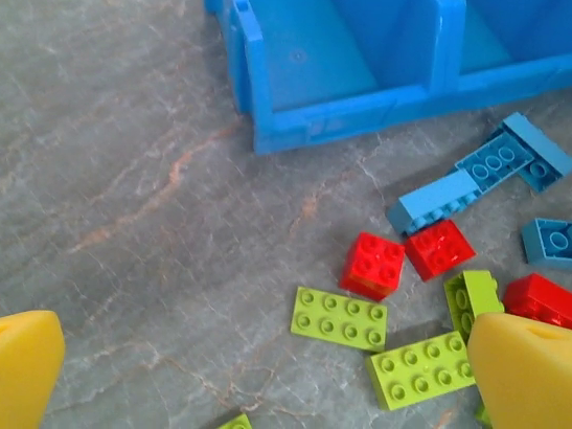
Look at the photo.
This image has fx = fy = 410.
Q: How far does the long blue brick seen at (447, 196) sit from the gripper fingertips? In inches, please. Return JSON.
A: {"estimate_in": 10}
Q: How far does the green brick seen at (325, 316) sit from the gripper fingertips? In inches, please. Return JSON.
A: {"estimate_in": 8}
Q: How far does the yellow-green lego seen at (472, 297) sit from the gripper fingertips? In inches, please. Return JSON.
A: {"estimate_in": 9}
